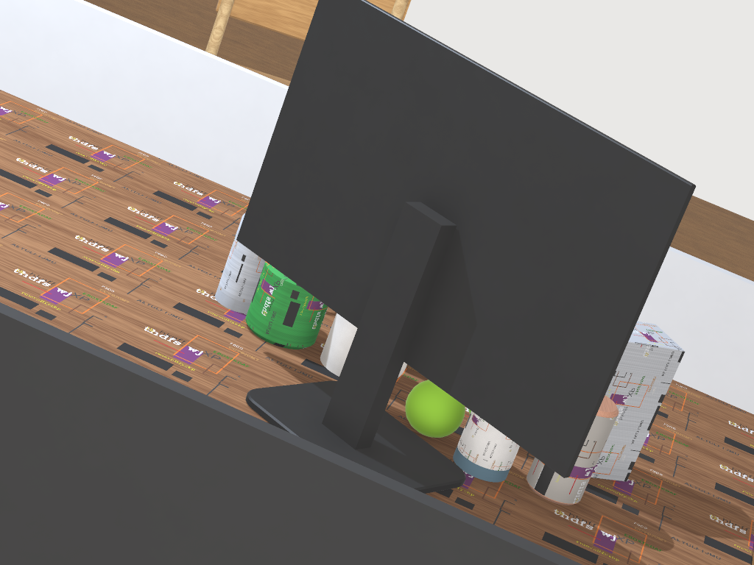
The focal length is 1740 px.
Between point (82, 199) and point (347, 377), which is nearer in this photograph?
point (347, 377)

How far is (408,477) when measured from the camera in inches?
73.12

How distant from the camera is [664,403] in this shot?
236.2 cm

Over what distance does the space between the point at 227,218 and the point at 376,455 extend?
654 mm

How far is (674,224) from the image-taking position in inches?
64.23

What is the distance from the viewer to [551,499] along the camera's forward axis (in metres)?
1.943

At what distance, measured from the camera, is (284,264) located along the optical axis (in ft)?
6.473

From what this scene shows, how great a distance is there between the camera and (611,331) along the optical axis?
1.682 meters

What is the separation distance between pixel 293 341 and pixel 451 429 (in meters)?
0.233

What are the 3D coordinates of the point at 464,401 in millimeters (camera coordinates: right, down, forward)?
(91, 123, 1805)

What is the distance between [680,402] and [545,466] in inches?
19.79

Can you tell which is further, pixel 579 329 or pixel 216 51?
pixel 216 51

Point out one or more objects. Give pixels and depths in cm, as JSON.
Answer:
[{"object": "monitor", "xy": [451, 244], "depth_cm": 181.0}]

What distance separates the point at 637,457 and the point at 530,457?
5.11 inches

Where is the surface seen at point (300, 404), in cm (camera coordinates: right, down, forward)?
(-8.5, 13.5, 193.2)

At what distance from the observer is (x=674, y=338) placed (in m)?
2.510

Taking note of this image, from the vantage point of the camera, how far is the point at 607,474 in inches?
80.90

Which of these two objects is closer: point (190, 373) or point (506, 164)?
point (506, 164)
